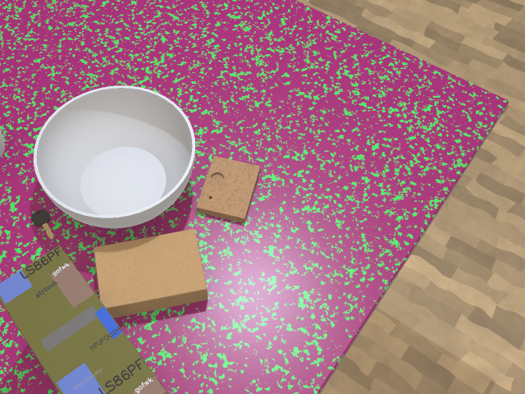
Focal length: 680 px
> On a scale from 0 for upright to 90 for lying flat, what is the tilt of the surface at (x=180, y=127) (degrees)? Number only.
15
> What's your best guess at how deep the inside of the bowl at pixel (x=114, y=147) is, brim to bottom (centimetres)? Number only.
7.8
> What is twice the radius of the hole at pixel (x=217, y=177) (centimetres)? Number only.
1.8
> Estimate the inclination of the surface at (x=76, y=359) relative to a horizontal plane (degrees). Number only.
0
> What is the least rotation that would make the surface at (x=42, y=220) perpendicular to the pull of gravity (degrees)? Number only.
1
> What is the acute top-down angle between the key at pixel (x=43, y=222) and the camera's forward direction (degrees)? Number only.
37
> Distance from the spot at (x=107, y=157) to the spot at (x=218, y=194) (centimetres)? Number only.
16.8
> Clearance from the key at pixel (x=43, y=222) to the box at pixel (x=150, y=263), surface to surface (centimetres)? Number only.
6.8
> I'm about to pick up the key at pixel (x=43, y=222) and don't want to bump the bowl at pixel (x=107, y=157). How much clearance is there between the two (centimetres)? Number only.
3.3
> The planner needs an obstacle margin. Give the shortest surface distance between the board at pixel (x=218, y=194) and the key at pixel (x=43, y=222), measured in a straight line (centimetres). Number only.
18.7
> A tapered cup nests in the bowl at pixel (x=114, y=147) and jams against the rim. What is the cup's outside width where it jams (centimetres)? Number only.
19.5
